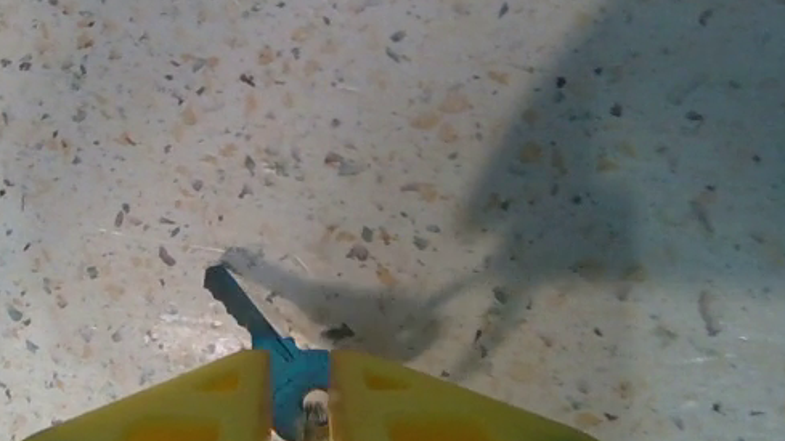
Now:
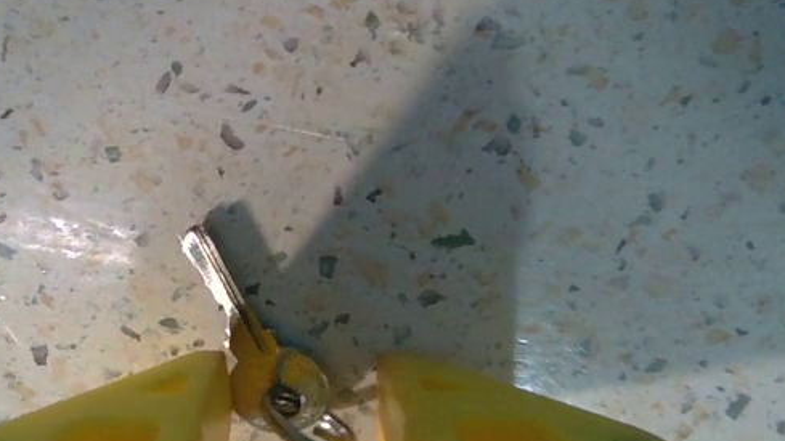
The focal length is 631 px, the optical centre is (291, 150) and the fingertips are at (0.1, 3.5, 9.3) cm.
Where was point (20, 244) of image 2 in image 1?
[40, 341]
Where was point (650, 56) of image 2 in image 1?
[467, 171]
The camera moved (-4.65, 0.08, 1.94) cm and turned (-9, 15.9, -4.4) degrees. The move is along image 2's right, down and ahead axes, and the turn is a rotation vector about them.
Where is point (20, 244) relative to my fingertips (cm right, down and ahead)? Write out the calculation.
Match in image 1: (40, 341)
Lens distortion: small
Corrected for the turn = (40, 341) rotated by (9, -15.9, 4.4) degrees = (-193, 230)
Parallax in x = -193 - 20 = -213 px
Pixels from centre = -193 - 291 = -484 px
Depth = (focal length * move right - pixels from centre * move ahead) / parallax = (631 * (-4.65) - (-484) * 1.94) / (-213) = (-2934.15 - (-938.96)) / (-213) = -1995.19 / (-213) = 9.4 cm
Right of the camera = (x - centre x) * depth / focal length = (20 - 291) * 9.4 / 631 = -4.0 cm
Down from the camera = (y - centre y) * depth / focal length = (244 - 150) * 9.4 / 631 = 1.4 cm
From the fingertips = (right, down, depth) - fingertips = (-4.0, 1.4, 9.4) - (0.1, 3.5, 9.3) = (-4.1, -2.1, 0.1) cm
Is that point where the fingertips would close? no
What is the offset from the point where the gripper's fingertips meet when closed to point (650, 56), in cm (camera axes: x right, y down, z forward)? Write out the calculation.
Match in image 1: (467, 171)
Lens distortion: small
Corrected for the turn = (467, 171) rotated by (9, -15.9, 4.4) degrees = (290, 78)
Parallax in x = 290 - 650 = -360 px
Pixels from centre = 290 - 291 = -1 px
Depth = (focal length * move right - pixels from centre * move ahead) / parallax = (631 * (-4.65) - (-1) * 1.94) / (-360) = (-2934.15 - (-1.94)) / (-360) = -2932.21 / (-360) = 8.1 cm
Right of the camera = (x - centre x) * depth / focal length = (650 - 291) * 8.1 / 631 = 4.6 cm
Down from the camera = (y - centre y) * depth / focal length = (56 - 150) * 8.1 / 631 = -1.2 cm
From the fingertips = (right, down, depth) - fingertips = (4.6, -1.2, 8.1) - (0.1, 3.5, 9.3) = (4.5, -4.7, -1.2) cm
Is that point where the fingertips would close? no
